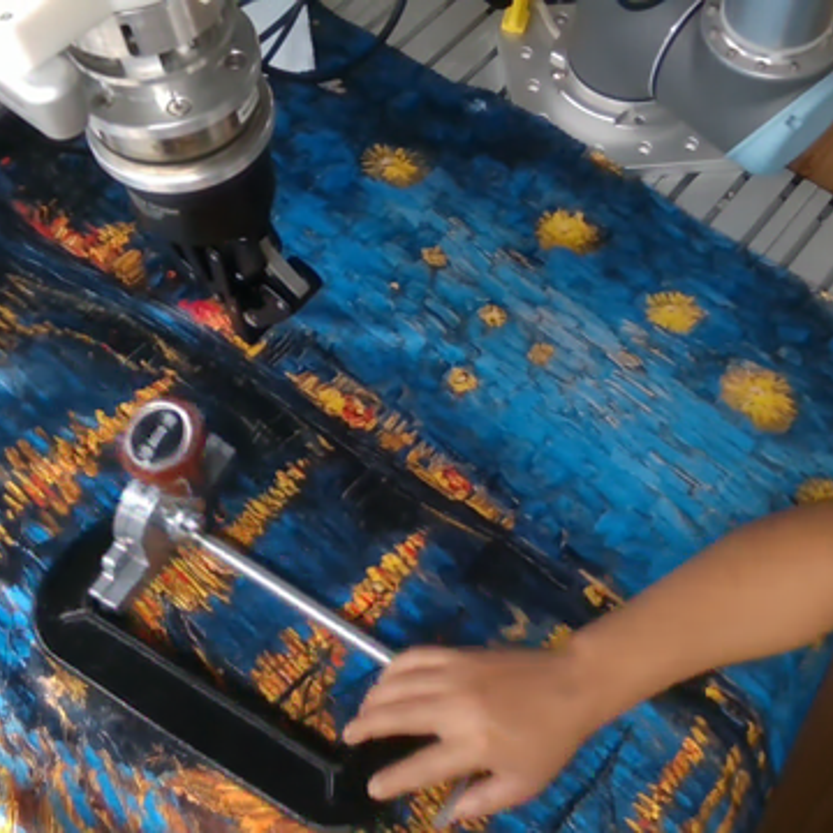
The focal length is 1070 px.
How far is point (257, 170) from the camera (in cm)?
51.7
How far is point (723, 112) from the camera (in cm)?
87.8
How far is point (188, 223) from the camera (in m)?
0.517
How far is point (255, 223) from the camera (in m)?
0.536
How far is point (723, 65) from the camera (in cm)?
84.3
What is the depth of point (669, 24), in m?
0.893
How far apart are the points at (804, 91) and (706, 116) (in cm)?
8.4
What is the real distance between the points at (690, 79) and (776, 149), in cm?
9.4
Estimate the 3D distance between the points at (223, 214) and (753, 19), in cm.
48.7
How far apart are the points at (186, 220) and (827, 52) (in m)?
0.557
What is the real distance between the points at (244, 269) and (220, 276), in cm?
2.0
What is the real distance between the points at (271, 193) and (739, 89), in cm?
47.5
